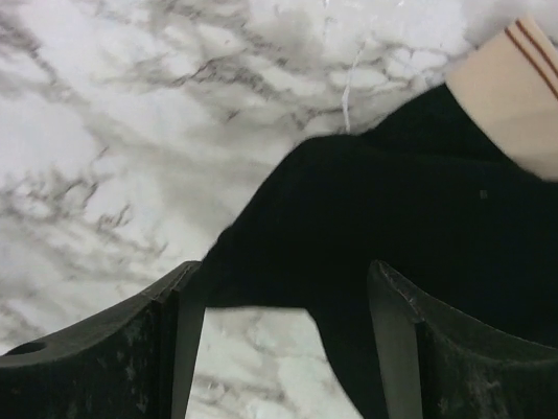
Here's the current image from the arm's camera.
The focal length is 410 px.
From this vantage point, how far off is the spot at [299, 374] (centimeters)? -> 25.3 cm
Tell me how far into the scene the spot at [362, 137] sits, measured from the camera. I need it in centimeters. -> 18.0 cm
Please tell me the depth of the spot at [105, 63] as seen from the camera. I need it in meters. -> 0.218 m
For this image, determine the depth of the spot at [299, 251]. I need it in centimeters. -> 17.9 cm
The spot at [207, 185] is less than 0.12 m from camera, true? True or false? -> false
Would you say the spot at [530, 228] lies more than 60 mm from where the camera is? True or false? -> true
